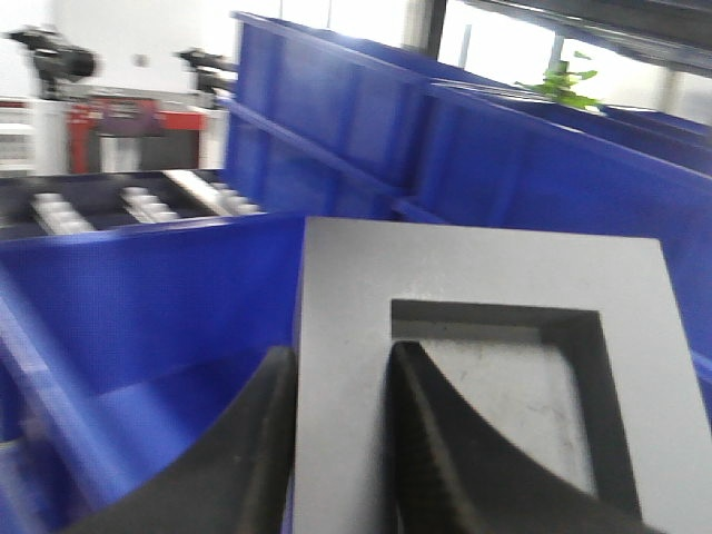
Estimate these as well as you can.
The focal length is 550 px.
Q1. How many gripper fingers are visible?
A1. Two

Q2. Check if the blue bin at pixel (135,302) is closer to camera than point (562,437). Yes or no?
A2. No

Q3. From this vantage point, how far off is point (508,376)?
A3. Around 13.2 cm

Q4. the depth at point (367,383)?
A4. Around 11.6 cm

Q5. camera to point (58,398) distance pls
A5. Around 30.4 cm

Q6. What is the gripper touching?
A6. The gripper appears to be gripping the edge of a flat, light grey piece with a dark inner border.

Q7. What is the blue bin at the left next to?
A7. It is next to a light grey object with a dark rectangular outline.

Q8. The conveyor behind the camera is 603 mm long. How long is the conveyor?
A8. 603 mm

